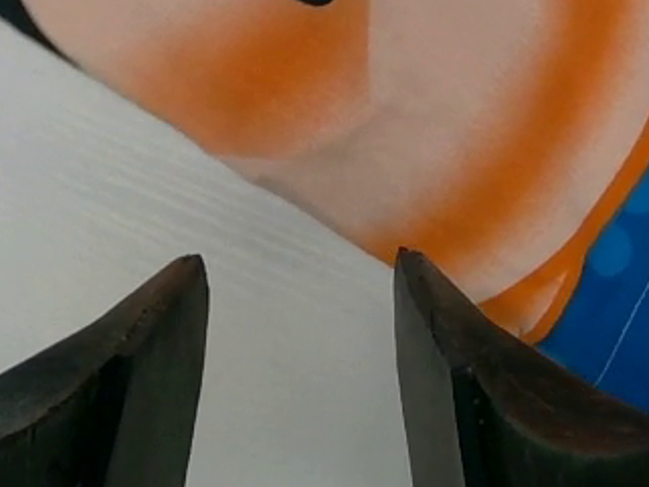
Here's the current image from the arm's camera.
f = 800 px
Point (520, 437) — depth? No need to be exact. Tell me briefly. Maybe 7 cm.
quick check: point (96, 162) or point (445, 473) closer to cam? Tell me briefly. Point (445, 473) is nearer the lens.
For this image, determine the depth of point (273, 211). No need to be exact. Tell me briefly. 27 cm.
How far off is point (205, 209) from whoever took this picture? No need to be exact. Tell me briefly. Somewhere near 27 cm.
What's the depth to point (625, 312)? No need to be exact. Tell me briefly. The depth is 24 cm.
Estimate the distance between the camera and point (530, 112). No need to be exact. Tell me briefly. 25 cm, roughly.
